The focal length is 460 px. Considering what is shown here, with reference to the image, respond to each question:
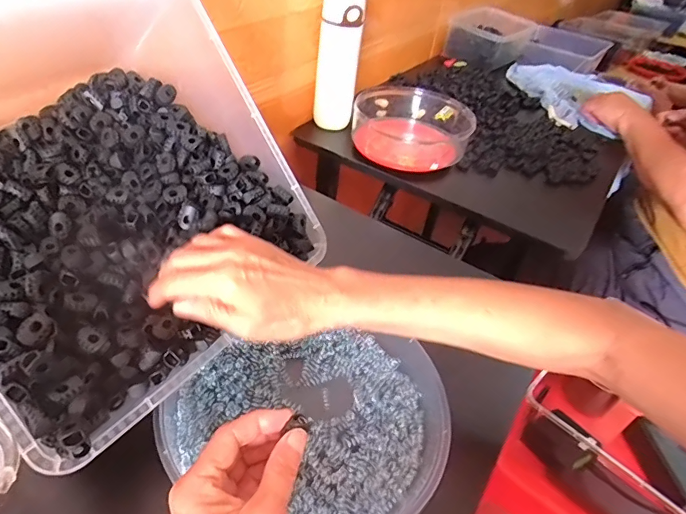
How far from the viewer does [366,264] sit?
0.659 meters

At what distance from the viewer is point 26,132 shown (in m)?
0.388

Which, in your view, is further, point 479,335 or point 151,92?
point 151,92

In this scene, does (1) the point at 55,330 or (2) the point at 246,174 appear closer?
(1) the point at 55,330

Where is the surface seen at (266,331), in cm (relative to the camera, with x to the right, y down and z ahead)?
(-5.6, 5.3, 32.2)

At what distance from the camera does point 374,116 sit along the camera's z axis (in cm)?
88.2

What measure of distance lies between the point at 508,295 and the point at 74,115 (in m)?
0.413

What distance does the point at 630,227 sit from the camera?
0.965 m

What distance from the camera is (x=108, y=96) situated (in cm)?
43.5

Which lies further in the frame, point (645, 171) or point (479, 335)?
point (645, 171)

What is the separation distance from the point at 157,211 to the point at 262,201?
95 mm

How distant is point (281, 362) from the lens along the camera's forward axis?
43.2 cm

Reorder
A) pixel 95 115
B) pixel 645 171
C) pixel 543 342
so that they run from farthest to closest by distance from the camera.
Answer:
pixel 645 171 → pixel 95 115 → pixel 543 342

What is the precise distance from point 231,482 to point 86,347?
0.439 ft

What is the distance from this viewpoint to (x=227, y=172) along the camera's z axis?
1.410ft

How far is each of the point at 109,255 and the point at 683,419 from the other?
40.6 cm

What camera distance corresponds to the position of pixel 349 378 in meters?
0.433

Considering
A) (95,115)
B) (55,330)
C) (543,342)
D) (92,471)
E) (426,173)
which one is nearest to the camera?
(55,330)

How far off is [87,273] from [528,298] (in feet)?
1.117

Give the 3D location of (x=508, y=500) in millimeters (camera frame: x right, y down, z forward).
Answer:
(240, 357, 692)

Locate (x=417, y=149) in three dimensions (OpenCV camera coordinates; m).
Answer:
(0.123, -0.181, 0.776)

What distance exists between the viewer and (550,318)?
345mm
